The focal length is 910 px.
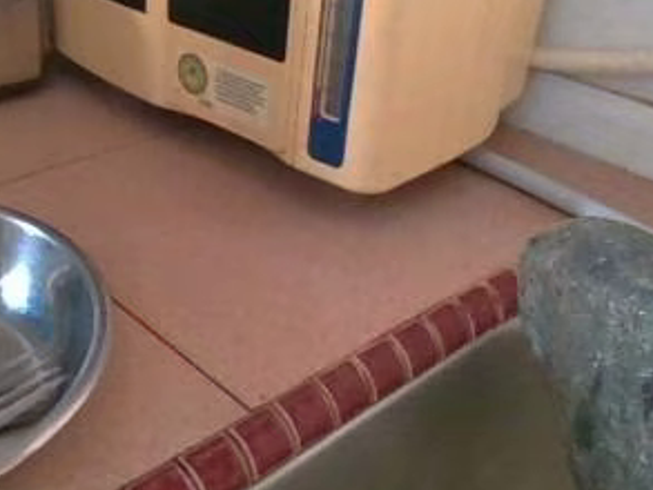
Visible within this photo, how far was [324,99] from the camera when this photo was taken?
1.175 feet

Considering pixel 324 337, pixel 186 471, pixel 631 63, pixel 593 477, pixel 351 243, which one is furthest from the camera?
pixel 631 63

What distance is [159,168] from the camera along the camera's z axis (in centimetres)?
41.1

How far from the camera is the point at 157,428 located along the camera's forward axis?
271 millimetres

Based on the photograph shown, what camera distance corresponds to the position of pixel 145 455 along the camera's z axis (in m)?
0.26

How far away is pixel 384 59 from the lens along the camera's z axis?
0.34 m

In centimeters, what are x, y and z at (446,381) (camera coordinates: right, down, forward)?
(4.4, 5.1, 34.5)

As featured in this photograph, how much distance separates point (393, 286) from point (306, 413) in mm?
78

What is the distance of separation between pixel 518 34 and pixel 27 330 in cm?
26.0

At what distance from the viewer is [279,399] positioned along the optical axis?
291mm

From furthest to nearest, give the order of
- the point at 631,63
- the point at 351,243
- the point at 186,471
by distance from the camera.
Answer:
the point at 631,63, the point at 351,243, the point at 186,471

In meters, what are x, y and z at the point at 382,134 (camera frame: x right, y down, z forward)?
(0.021, -0.044, 0.359)

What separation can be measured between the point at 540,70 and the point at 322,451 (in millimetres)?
262

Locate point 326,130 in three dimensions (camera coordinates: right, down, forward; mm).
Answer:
(-1, -47, 364)

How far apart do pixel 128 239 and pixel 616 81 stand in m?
0.25

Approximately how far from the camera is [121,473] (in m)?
0.25

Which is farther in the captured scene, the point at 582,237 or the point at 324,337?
the point at 324,337

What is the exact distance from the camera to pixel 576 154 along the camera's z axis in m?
0.47

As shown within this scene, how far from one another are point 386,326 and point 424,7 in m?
0.12

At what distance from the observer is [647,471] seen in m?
0.08

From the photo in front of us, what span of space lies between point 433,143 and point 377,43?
2.55 inches

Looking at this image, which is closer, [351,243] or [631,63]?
[351,243]

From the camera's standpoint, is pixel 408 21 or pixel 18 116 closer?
pixel 408 21
